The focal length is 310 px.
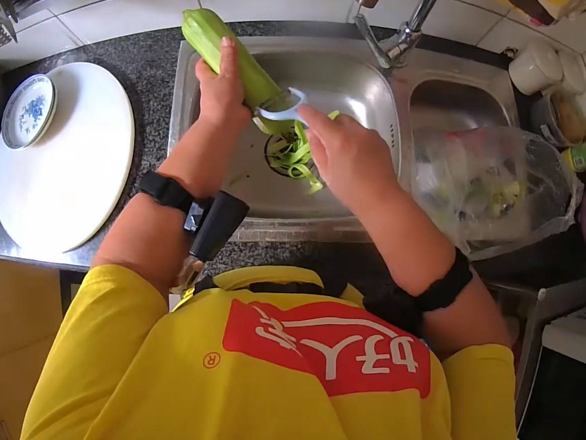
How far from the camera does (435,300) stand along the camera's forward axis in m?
0.27

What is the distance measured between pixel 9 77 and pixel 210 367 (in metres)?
0.89

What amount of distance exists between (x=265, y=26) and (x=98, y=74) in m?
0.36

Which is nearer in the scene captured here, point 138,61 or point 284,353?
point 284,353

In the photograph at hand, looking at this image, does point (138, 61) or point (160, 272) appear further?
point (138, 61)

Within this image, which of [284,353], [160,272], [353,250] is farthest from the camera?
[353,250]

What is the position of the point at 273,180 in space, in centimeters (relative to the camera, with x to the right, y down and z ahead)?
(-4.2, -8.5, 67.2)

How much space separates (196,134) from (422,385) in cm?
31.9

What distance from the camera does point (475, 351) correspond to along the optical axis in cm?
24.6

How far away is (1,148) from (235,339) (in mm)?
744

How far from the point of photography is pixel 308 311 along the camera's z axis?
0.29 m

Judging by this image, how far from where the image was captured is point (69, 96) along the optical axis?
486mm

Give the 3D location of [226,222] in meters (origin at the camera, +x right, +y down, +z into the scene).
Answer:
(-0.065, 0.002, 0.299)

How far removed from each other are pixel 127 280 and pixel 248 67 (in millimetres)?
282

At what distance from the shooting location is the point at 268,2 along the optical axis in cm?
55.5

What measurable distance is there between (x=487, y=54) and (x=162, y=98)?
766 millimetres

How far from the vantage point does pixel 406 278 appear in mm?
285

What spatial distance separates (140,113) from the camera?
0.52 meters

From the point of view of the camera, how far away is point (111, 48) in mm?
517

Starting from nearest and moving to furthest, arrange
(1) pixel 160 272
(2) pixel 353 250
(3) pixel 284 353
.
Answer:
(3) pixel 284 353, (1) pixel 160 272, (2) pixel 353 250

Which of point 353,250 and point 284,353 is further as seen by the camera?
point 353,250

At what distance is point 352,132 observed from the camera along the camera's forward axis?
0.29m

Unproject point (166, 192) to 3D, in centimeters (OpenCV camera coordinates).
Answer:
(-12.4, -2.7, 28.7)
